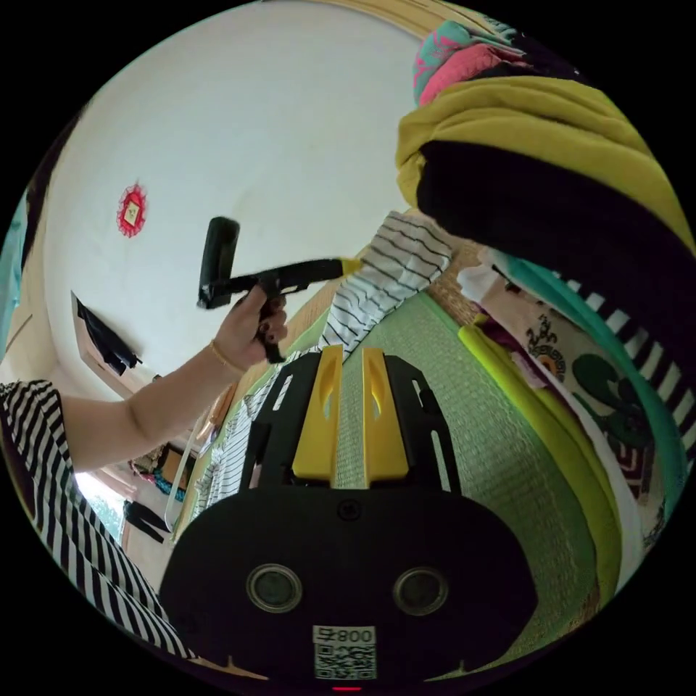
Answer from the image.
Input: Quick one: point (341, 239) or point (413, 525), which is farther out from the camera?
Output: point (341, 239)
Input: Give me the depth of point (374, 175). Round it.
Output: It's roughly 75 cm from the lens.
Input: What distance is point (186, 230) from the camera at? Round it.
Output: Looks like 78 cm.
Input: From where this photo was taken, how far away is point (351, 212)? Round it.
Output: Its depth is about 87 cm.
Input: At what distance from the camera does point (299, 236) appear? Round it.
Output: Around 92 cm.
Input: Please tell me the depth of point (296, 228) as seen from the camera. Round it.
Output: Approximately 89 cm.
Input: Distance from point (413, 525) to point (374, 175)? Round it.
Output: About 116 cm, straight-line.
